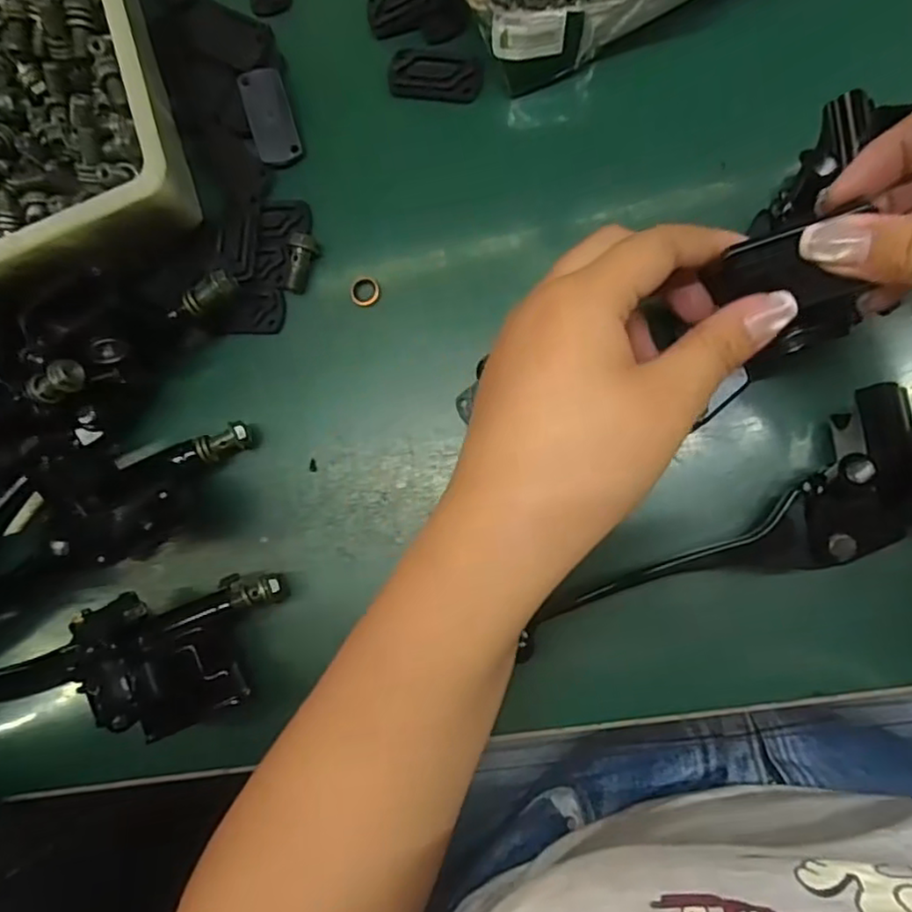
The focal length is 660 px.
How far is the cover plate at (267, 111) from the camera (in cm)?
35.0
